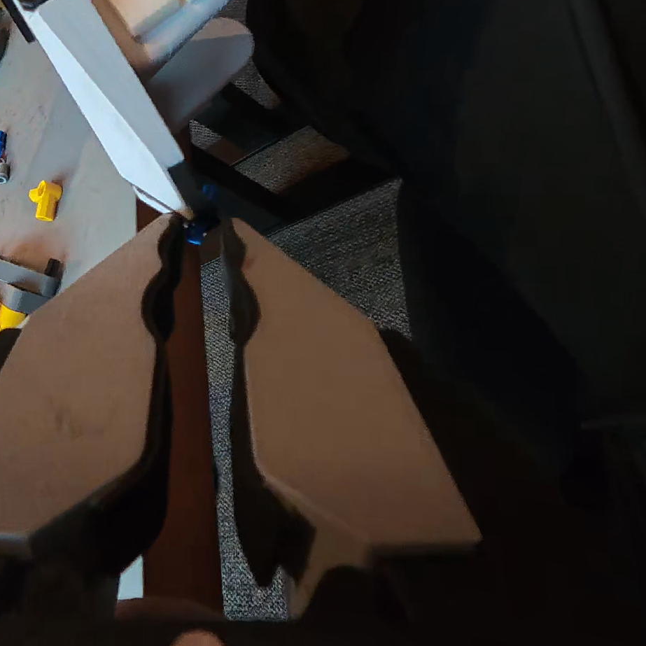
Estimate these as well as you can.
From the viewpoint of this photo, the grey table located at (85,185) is 8.2 inches away.
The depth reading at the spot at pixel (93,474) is 2.7 inches.
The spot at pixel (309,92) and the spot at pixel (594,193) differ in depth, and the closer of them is the spot at pixel (594,193).
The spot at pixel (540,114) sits 8.6 inches from the camera.
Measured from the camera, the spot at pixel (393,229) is 36.6 inches away.
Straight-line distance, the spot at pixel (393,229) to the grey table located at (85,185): 29.6 inches.
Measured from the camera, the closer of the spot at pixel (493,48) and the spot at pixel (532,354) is the spot at pixel (493,48).
